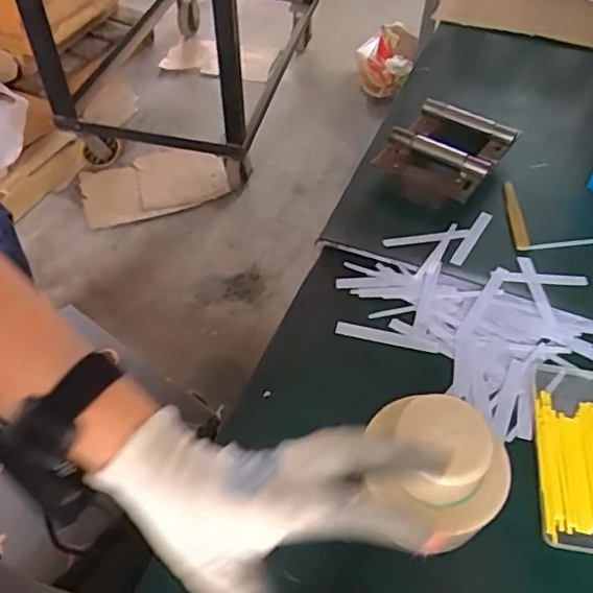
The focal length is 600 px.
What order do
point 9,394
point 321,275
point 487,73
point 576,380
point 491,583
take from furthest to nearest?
1. point 487,73
2. point 321,275
3. point 576,380
4. point 491,583
5. point 9,394

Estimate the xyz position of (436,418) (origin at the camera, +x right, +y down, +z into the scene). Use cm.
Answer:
(10.4, 9.0, 44.8)

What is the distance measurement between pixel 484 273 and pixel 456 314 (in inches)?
2.80

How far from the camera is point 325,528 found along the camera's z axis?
1.001 ft

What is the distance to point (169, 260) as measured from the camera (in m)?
1.891

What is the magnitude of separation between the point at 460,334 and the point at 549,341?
0.321 ft

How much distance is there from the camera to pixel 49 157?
6.521 ft

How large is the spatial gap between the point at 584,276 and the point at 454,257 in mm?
154

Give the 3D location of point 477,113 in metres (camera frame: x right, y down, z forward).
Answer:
(0.258, -0.261, 0.862)

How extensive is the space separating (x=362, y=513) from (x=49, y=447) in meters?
0.172

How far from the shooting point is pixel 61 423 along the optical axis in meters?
0.324

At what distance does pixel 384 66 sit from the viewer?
2.382m

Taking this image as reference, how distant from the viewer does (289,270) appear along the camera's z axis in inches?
70.18

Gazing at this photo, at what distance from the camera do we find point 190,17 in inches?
103.90

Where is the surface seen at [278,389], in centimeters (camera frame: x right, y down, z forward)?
(-1.9, 9.5, 61.5)

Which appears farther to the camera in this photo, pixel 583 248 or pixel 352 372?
pixel 583 248

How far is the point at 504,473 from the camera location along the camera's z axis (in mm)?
447

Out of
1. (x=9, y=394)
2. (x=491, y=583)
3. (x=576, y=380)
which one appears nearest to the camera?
(x=9, y=394)

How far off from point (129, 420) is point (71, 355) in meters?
0.050

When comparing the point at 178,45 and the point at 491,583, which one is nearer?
the point at 491,583

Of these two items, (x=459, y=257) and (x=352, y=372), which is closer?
(x=352, y=372)

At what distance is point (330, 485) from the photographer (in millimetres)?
317

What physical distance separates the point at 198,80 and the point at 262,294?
1.137m
